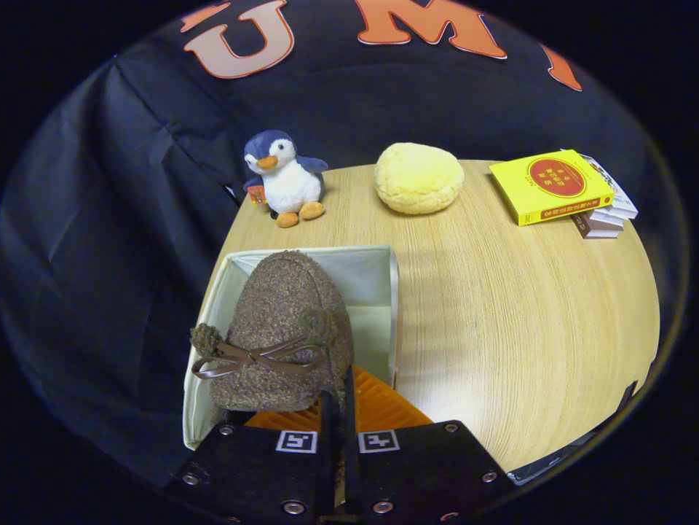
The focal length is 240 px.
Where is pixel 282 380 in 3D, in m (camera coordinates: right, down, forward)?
(-0.032, 0.067, 0.101)

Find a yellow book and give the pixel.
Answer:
(550, 186)

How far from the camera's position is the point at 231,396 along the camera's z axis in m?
0.093

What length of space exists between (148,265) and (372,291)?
733mm

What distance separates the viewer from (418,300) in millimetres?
350

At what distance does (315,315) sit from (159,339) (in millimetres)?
748

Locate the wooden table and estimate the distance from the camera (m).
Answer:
(522, 313), 0.292 m

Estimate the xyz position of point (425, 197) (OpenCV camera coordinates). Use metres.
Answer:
(0.129, -0.127, 0.376)

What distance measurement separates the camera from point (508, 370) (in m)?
0.252

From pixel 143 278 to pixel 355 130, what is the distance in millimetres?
809

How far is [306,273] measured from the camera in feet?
0.519

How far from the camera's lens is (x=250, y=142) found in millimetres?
367

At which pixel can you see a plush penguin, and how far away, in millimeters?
[283,178], 426 millimeters

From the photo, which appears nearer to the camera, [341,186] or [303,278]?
[303,278]

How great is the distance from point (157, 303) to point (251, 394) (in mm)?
752

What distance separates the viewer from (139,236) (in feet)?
1.773

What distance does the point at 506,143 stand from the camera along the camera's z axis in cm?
46.7

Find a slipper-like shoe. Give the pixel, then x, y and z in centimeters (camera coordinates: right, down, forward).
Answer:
(285, 332), at (-3.5, 4.4, 12.4)

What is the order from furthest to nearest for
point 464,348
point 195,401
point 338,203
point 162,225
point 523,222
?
point 162,225 → point 338,203 → point 523,222 → point 464,348 → point 195,401

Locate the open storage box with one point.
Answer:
[392, 292]

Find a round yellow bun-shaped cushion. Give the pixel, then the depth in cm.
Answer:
(419, 178), 36.0 cm

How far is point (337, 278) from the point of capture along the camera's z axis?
0.264 m

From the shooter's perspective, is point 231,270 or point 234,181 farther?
point 234,181
